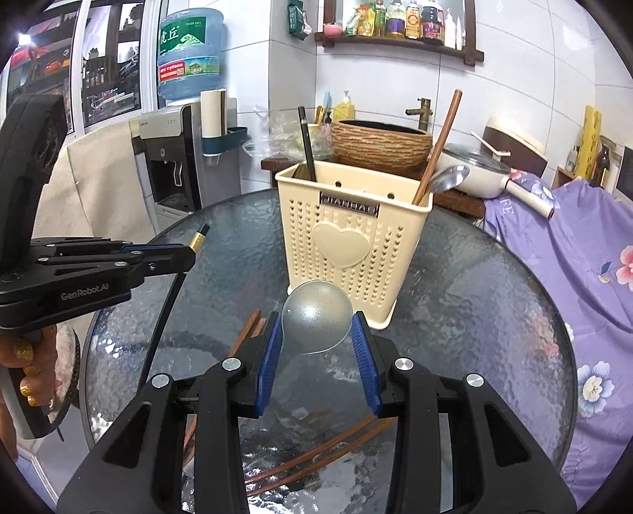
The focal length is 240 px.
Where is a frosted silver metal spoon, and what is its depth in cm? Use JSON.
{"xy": [316, 327], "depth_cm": 11.8}
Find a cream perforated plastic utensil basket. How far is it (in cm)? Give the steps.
Position in the image: (347, 253)
Endpoints: (281, 212), (410, 260)
Size in pixels = sqrt((410 - 281)^2 + (260 - 212)^2) = 138 px
Real size: about 13.1 cm
Depth = focal length * real size / size in pixels = 240 * 13.1 / 138 = 22.8 cm
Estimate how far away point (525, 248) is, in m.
0.505
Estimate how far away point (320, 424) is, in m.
0.179
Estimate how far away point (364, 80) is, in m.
0.908
